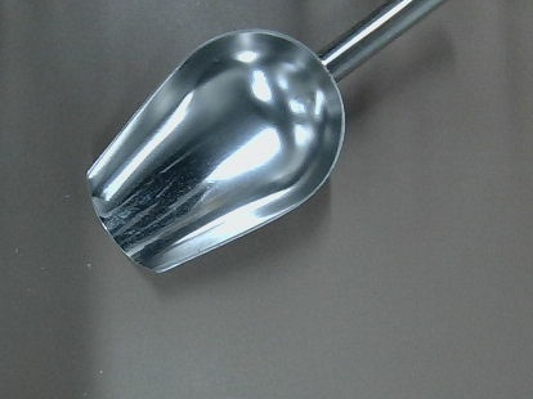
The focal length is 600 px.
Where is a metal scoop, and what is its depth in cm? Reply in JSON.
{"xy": [219, 152], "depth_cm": 32.7}
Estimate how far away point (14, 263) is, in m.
0.349
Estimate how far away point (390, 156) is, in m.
0.344
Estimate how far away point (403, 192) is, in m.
0.345
